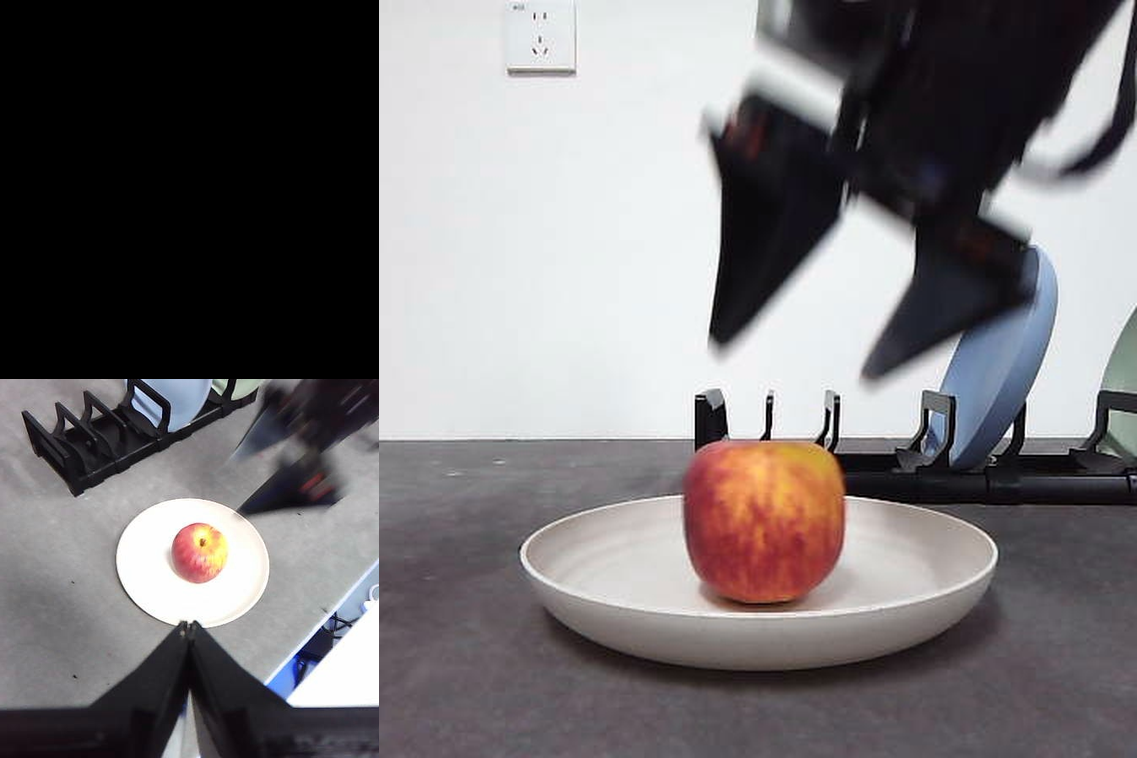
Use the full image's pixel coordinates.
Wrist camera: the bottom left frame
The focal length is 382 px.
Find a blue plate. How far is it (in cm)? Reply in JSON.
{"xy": [166, 381], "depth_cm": 62.7}
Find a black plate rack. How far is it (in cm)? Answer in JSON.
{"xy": [82, 447], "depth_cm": 60.4}
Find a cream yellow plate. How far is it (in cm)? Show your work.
Pixel: (149, 581)
Edges: (116, 556), (269, 568)
Apparent size = sqrt((269 - 116)^2 + (568 - 556)^2) = 153 px
Actual size: about 20.6 cm
Depth = focal length * actual size / apparent size = 382 * 20.6 / 153 = 51.4 cm
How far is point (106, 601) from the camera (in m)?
0.487
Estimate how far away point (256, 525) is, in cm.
57.5
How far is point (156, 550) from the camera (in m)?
0.527
